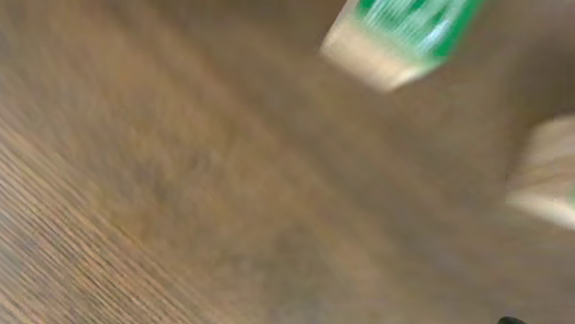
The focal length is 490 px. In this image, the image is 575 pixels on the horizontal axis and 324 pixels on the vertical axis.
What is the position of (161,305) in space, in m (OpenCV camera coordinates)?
(-0.043, 0.049, 0.161)

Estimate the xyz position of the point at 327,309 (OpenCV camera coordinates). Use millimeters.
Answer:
(13, 51, 170)

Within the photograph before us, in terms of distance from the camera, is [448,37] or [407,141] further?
[407,141]

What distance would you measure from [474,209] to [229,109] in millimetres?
91

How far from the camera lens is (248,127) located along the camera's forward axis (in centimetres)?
16.6

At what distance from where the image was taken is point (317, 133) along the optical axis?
0.557 ft

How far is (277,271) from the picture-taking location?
0.167 meters

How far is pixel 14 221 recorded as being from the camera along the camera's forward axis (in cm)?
15.2

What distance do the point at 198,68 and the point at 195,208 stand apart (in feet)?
0.153

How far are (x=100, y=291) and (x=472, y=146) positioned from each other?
136 mm

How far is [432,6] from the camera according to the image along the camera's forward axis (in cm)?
14.7

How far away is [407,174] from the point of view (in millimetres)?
175

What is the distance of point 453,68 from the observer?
178mm

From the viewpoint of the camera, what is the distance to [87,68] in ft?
0.514

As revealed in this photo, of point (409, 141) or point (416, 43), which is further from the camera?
point (409, 141)

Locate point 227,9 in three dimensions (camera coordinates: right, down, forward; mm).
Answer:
(-20, -51, 165)

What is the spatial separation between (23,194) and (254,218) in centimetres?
7.8

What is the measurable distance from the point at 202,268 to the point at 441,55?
9.9 centimetres

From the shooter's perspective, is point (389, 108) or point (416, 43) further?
point (389, 108)

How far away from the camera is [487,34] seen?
0.180 metres

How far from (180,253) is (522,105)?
12.8 cm
